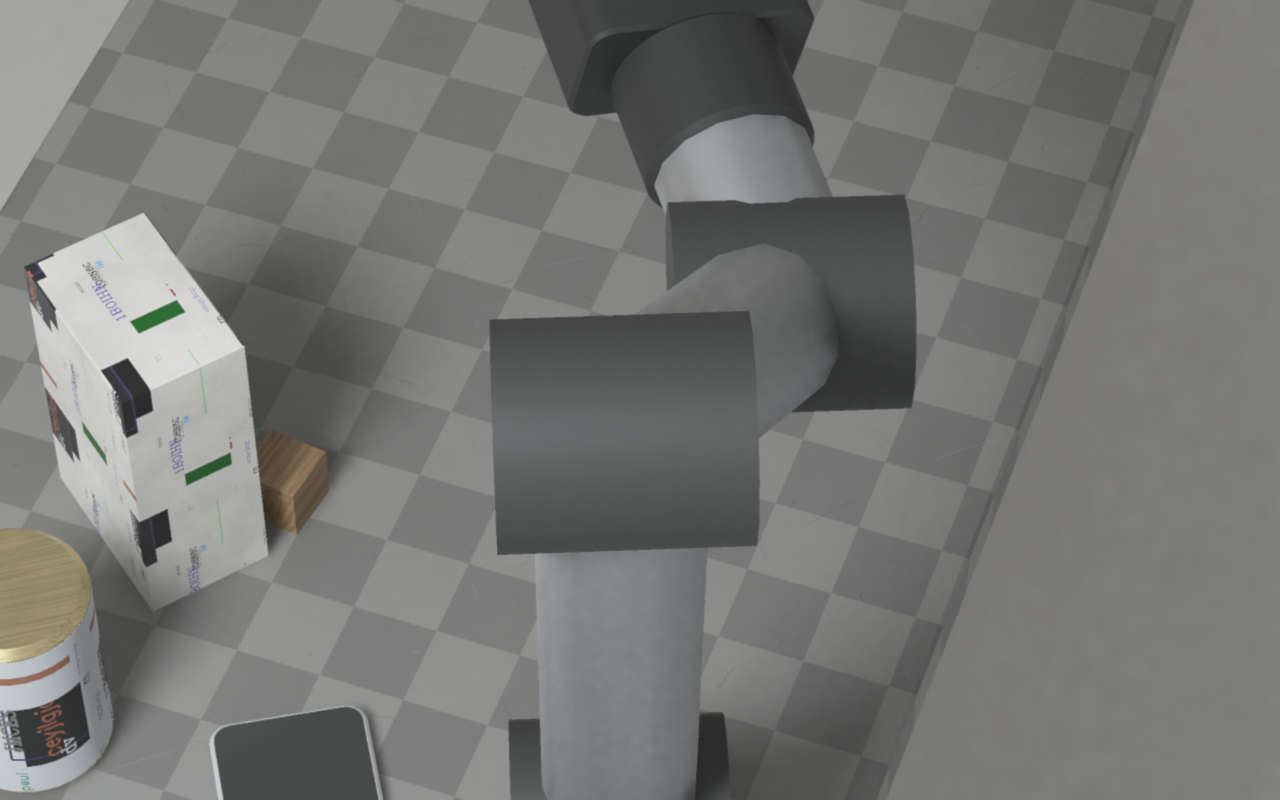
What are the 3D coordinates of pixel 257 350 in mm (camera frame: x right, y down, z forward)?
(-190, -25, 2064)

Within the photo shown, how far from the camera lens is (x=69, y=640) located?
1826 mm

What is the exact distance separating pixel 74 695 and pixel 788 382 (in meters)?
0.460

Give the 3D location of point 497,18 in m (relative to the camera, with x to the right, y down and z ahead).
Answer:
(-0.076, -0.203, 2.209)

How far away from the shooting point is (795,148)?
5.367ft

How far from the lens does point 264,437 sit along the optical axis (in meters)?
1.990

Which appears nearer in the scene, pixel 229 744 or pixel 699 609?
pixel 699 609

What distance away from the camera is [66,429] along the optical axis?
1.957 metres

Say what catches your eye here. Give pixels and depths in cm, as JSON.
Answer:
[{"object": "box", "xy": [149, 409], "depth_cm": 185.5}]

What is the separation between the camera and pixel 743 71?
1645 millimetres

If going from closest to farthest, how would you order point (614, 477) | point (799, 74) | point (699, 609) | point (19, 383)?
point (614, 477)
point (699, 609)
point (19, 383)
point (799, 74)

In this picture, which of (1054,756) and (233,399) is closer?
(233,399)

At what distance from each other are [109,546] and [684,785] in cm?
39.6

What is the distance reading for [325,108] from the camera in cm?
216.7

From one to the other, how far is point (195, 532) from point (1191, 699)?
3.545ft

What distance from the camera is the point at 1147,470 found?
2961 millimetres

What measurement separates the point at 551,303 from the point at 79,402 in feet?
0.915

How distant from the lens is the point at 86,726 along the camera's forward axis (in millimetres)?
1879
